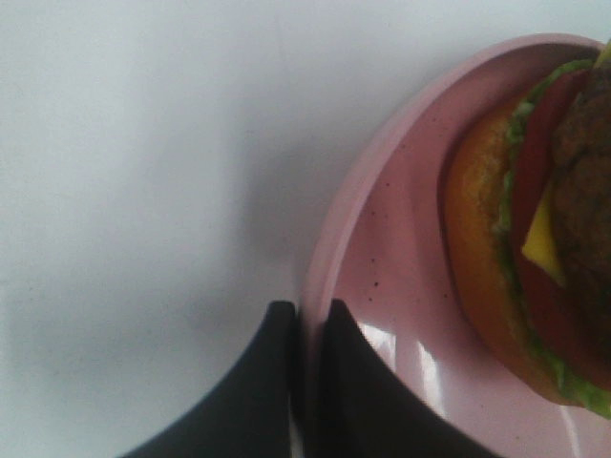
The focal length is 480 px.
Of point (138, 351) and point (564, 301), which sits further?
point (138, 351)

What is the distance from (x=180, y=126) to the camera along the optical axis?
0.148m

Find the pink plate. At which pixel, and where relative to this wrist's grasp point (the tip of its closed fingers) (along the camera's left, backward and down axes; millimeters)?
(382, 287), offset (-22, -20, -9)

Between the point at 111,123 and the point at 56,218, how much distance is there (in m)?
0.031

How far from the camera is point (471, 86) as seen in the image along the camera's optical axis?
0.468 ft

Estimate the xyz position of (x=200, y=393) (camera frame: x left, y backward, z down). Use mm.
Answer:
(32, -149, 56)

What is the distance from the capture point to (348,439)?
2.83 inches

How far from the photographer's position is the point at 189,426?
0.065 meters

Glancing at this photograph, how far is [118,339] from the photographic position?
141 mm

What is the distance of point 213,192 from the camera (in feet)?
0.495

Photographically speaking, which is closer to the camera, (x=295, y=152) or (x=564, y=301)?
(x=564, y=301)

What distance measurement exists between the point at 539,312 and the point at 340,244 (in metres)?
0.051

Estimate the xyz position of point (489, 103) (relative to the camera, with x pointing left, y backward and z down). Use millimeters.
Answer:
(-56, -147, -33)

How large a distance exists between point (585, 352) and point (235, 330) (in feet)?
0.315

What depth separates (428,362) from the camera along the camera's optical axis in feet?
0.479

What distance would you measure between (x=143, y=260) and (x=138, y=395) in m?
0.040

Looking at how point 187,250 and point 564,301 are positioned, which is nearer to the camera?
point 564,301

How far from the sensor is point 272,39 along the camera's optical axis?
15.8 cm
